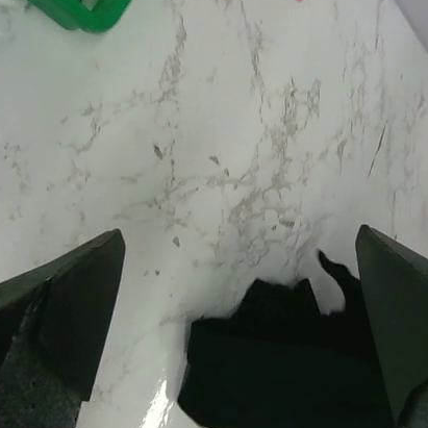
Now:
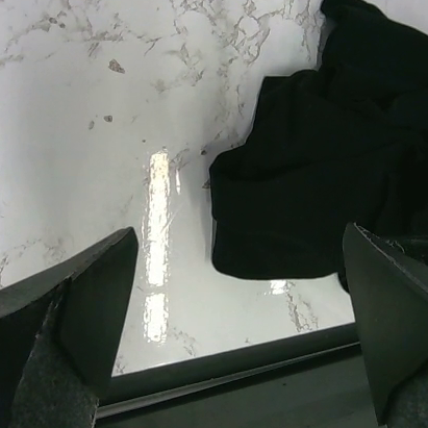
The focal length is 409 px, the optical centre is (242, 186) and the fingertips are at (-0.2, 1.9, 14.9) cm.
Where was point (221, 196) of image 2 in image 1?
[198, 344]
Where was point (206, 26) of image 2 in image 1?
[235, 235]
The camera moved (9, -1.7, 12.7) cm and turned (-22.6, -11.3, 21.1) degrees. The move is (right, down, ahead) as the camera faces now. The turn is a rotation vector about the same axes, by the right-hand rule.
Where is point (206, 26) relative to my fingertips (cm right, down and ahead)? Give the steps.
Match in image 1: (235, 235)
Lens distortion: small
Without the rotation = (235, 235) rotated by (22.6, 11.3, -21.1) degrees = (305, 57)
Disparity in x = 305 − 206 = 99 px
Pixels from centre = 305 − 242 = 63 px
Depth = (focal length × move right − pixels from centre × move ahead) ÷ disparity = (409 × 9 − 63 × 12.7) ÷ 99 = (3681 − 800.1) ÷ 99 = 2880.9 ÷ 99 = 29.1 cm
Right of the camera = (x − centre x) × depth ÷ focal length = (206 − 242) × 29.1 ÷ 409 = -2.6 cm
Down from the camera = (y − centre y) × depth ÷ focal length = (26 − 186) × 29.1 ÷ 409 = -11.4 cm
From the fingertips = (right, down, depth) − fingertips = (-2.6, -11.4, 29.1) − (-0.2, 1.9, 14.9) = (-2.4, -13.3, 14.2) cm
Between the fingers? no
